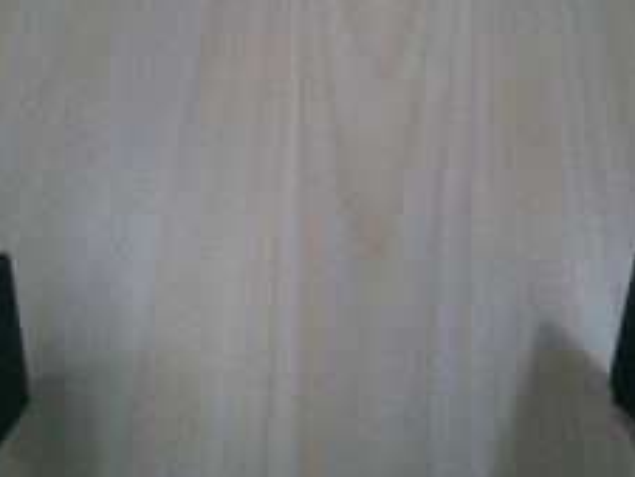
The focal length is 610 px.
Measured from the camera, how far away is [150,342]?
97 millimetres

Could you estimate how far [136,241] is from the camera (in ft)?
0.342

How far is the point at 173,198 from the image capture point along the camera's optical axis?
10.9 cm

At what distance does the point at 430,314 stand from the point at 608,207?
4.1cm

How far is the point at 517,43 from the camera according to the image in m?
0.134

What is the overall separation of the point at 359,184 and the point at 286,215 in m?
0.015

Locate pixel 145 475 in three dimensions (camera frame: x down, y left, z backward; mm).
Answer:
(35, 25, -88)

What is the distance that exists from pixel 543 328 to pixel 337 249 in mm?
36

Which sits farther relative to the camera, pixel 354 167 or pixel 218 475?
pixel 354 167

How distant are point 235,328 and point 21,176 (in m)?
0.050

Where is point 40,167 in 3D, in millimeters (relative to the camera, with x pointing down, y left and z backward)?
(-13, 52, -109)

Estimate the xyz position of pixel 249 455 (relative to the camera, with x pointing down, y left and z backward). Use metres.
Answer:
(0.032, 0.010, -0.090)

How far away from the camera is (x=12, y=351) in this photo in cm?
7.5

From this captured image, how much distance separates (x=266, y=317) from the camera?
10.1 centimetres

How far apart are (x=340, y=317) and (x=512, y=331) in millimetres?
28

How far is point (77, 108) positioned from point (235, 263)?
0.151 feet

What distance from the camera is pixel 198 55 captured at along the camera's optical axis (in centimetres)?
12.5

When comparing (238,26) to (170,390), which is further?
(238,26)

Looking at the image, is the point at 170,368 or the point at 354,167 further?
the point at 354,167

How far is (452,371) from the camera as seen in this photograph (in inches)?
3.93

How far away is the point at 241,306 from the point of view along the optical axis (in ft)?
0.331
